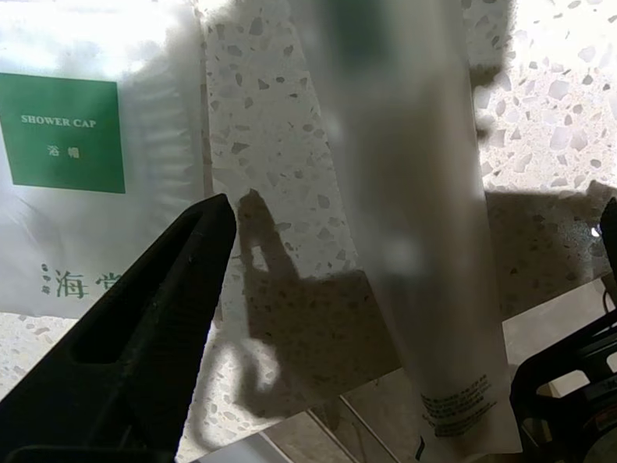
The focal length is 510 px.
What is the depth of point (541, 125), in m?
0.129
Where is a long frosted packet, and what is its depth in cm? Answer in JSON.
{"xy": [409, 188], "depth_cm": 13.0}
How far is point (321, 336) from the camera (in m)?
0.165
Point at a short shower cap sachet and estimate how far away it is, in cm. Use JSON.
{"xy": [57, 133], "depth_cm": 12.8}
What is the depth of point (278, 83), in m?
0.127
